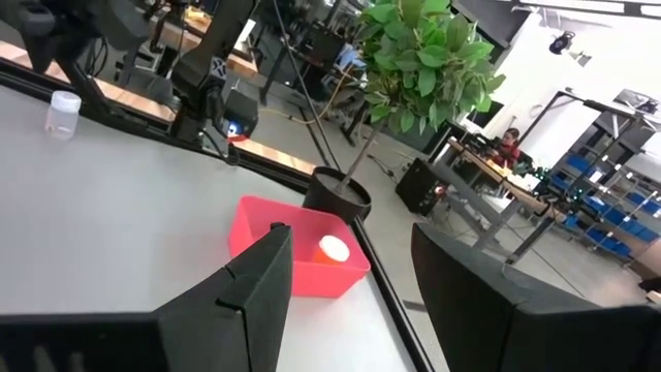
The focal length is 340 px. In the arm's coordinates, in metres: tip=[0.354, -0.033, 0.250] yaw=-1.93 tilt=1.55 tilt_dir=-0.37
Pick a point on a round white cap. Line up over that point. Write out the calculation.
Round white cap: at (334, 247)
Spot straight below the gripper: below the picture
Offset right in the picture ≈ 0.093 m
Offset up in the picture ≈ 0.309 m
Picture right, in the arm's axes = (cos(yaw), sin(yaw)) = (cos(-1.93), sin(-1.93)) = (-0.352, -0.936)
Picture up, in the arm's axes = (-sin(yaw), cos(yaw)) = (0.936, -0.352)
Move = offset right * picture right + offset up * picture up = 0.093 * (-0.352, -0.936) + 0.309 * (0.936, -0.352) = (0.256, -0.196) m
Target = tip + move = (0.354, -0.033) + (0.256, -0.196) = (0.610, -0.229) m
Distance to move = sqrt(0.256^2 + (-0.196)^2) = 0.322 m
Lined up already (within 0.02 m)? 0.322 >= 0.02, so no
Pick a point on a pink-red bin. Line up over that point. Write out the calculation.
Pink-red bin: at (322, 280)
Spot straight below the gripper: below the picture
Offset right in the picture ≈ 0.092 m
Offset up in the picture ≈ 0.267 m
Picture right, in the arm's axes = (cos(yaw), sin(yaw)) = (cos(-1.93), sin(-1.93)) = (-0.352, -0.936)
Picture up, in the arm's axes = (-sin(yaw), cos(yaw)) = (0.936, -0.352)
Move = offset right * picture right + offset up * picture up = 0.092 * (-0.352, -0.936) + 0.267 * (0.936, -0.352) = (0.218, -0.180) m
Target = tip + move = (0.354, -0.033) + (0.218, -0.180) = (0.572, -0.213) m
Distance to move = sqrt(0.218^2 + (-0.180)^2) = 0.283 m
Lined up already (within 0.02 m)? 0.283 >= 0.02, so no
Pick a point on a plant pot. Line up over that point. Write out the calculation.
Plant pot: at (349, 206)
Spot straight below the gripper: below the picture
Offset right in the picture ≈ 0.108 m
Offset up in the picture ≈ 0.405 m
Picture right, in the arm's axes = (cos(yaw), sin(yaw)) = (cos(-1.93), sin(-1.93)) = (-0.352, -0.936)
Picture up, in the arm's axes = (-sin(yaw), cos(yaw)) = (0.936, -0.352)
Move = offset right * picture right + offset up * picture up = 0.108 * (-0.352, -0.936) + 0.405 * (0.936, -0.352) = (0.341, -0.244) m
Target = tip + move = (0.354, -0.033) + (0.341, -0.244) = (0.695, -0.277) m
Distance to move = sqrt(0.341^2 + (-0.244)^2) = 0.419 m
Lined up already (within 0.02 m)? 0.419 >= 0.02, so no
